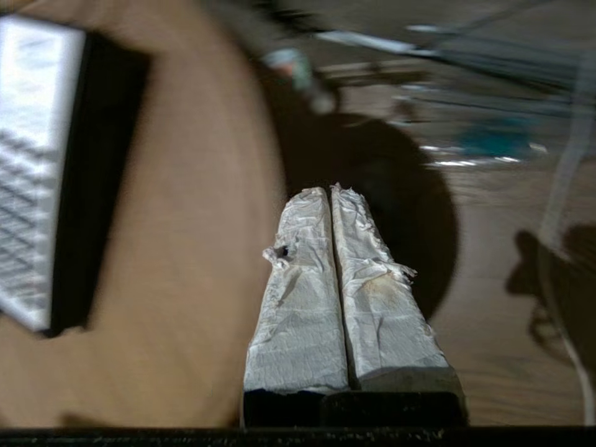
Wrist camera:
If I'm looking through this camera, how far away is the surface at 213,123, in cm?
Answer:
24.8 cm
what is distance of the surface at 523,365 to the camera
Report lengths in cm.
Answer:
73.5 cm
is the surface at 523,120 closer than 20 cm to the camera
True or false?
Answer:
False
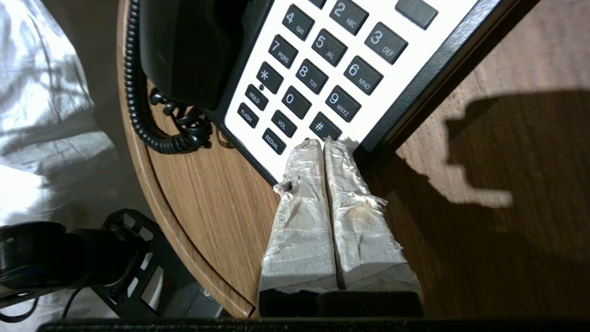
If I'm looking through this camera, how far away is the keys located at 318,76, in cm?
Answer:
13.1 cm
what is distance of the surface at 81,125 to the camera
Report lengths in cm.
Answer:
44.3 cm
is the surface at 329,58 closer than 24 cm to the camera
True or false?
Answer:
True
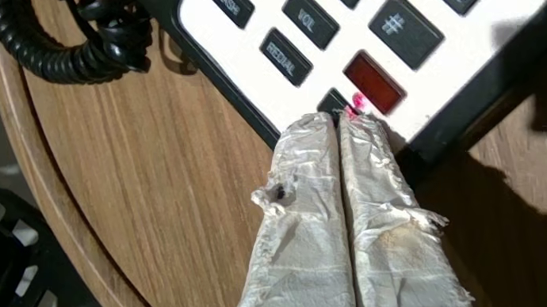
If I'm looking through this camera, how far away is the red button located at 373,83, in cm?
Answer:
11.4 cm
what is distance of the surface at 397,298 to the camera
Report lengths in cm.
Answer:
7.7 cm
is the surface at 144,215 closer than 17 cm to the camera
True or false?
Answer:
False
